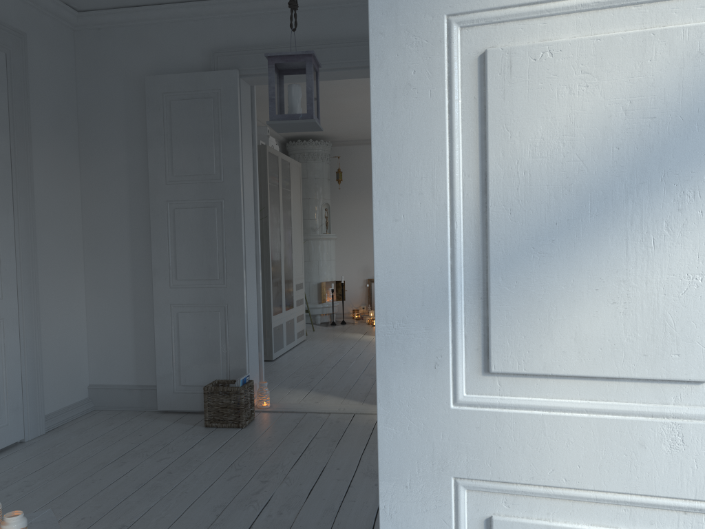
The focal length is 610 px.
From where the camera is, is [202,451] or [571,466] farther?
[202,451]

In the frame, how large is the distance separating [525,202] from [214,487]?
250 cm

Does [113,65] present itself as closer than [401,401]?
No

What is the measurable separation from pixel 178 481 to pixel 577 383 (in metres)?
2.57

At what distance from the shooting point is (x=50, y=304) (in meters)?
4.06

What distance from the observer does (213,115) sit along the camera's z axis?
4.14m

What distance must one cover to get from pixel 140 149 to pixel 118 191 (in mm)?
340

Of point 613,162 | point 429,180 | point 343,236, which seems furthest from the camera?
point 343,236

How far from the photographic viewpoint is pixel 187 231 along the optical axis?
4.21 m

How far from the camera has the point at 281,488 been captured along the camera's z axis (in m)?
2.91

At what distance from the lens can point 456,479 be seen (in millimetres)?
967

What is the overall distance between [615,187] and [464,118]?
0.24 metres

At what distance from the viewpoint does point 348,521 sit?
99.9 inches

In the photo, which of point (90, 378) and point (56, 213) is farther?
point (90, 378)

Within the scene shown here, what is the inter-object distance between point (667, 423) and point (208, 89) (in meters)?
3.86

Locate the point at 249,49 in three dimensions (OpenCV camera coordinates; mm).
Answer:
(-696, -1525, 4125)

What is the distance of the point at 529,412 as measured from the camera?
925 mm

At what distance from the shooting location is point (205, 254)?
4.19 meters

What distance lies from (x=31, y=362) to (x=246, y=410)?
1.35 meters

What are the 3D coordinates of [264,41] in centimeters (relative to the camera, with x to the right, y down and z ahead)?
(-60, -159, 414)

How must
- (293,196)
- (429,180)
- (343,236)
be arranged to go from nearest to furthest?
(429,180)
(293,196)
(343,236)

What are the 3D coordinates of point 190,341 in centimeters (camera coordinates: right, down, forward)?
(-113, 46, 424)

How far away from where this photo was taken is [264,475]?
3077 millimetres
